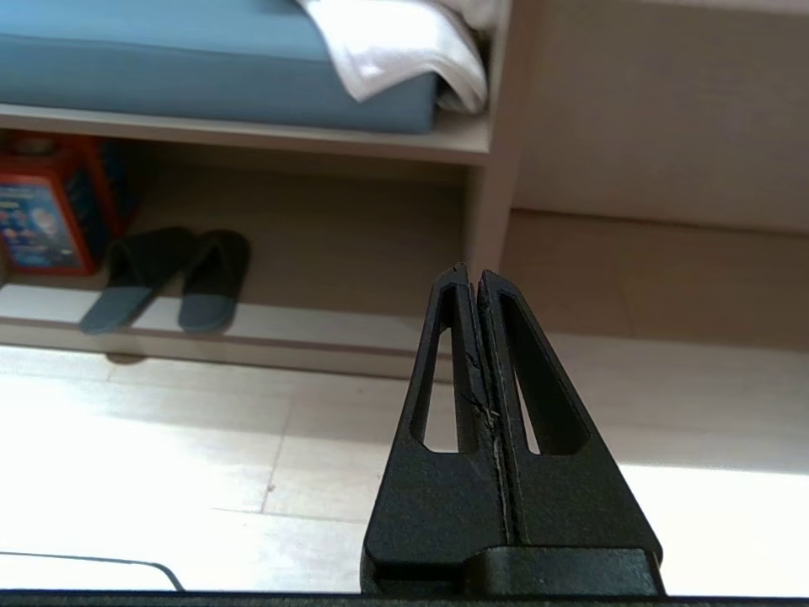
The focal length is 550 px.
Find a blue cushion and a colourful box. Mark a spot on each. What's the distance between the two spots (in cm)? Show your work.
Blue cushion: pixel (222, 60), depth ≈ 60.4 cm
Colourful box: pixel (34, 188), depth ≈ 83.2 cm
Gap across the image ≈ 39.0 cm
Depth gap = 83.2 − 60.4 = 22.8 cm
Straight-line distance = √(gap across the image² + depth gap²) = √(39.0² + 22.8²) = 45.2 cm
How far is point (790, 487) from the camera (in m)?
0.817
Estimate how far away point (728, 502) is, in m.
0.795
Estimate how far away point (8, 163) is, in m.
0.838
